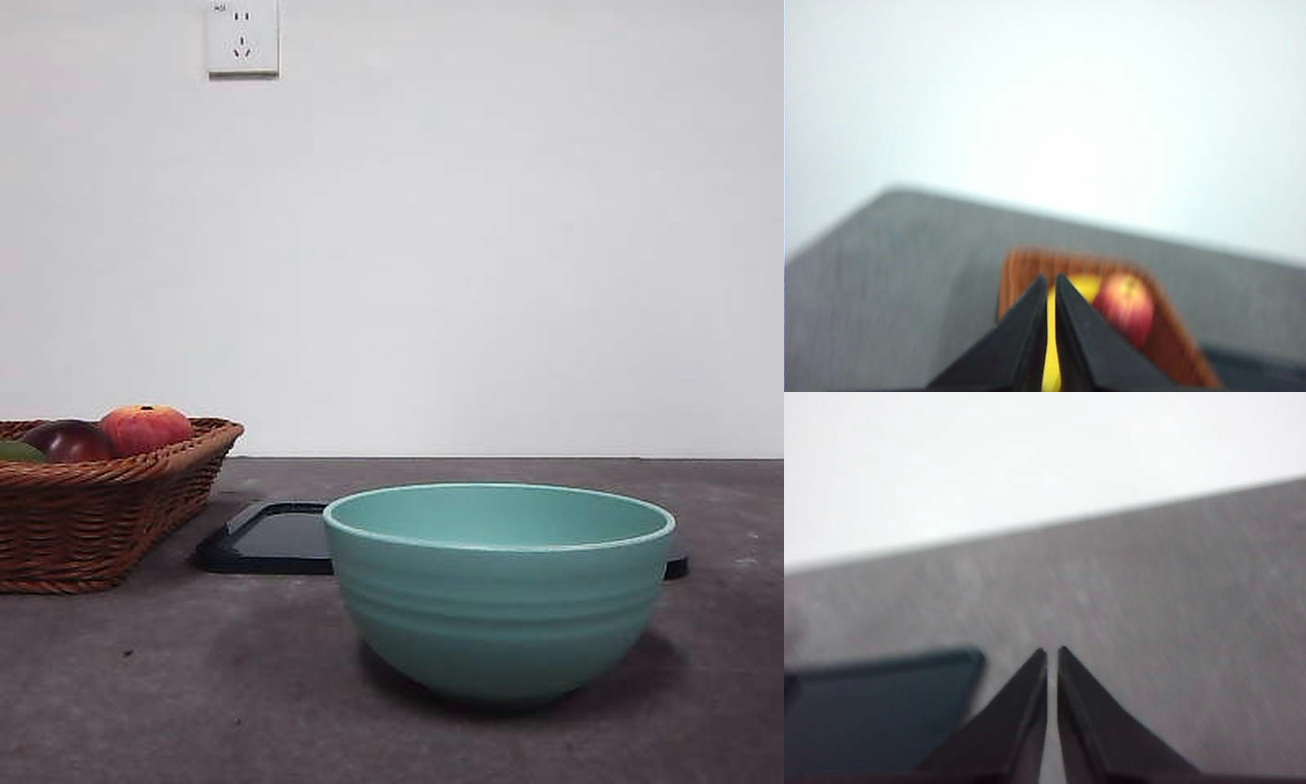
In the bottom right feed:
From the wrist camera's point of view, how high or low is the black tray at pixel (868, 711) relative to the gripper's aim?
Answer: Viewed through the wrist-mounted camera, the black tray at pixel (868, 711) is displaced vertically from the gripper's boresight by 19.3 cm down.
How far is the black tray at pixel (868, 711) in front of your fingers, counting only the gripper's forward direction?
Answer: Along the gripper's pointing direction, the black tray at pixel (868, 711) lies ahead of the fingertips by 20.1 cm.
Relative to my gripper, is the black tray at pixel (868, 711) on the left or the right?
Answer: The lateral correction needed for the black tray at pixel (868, 711) is to the left.
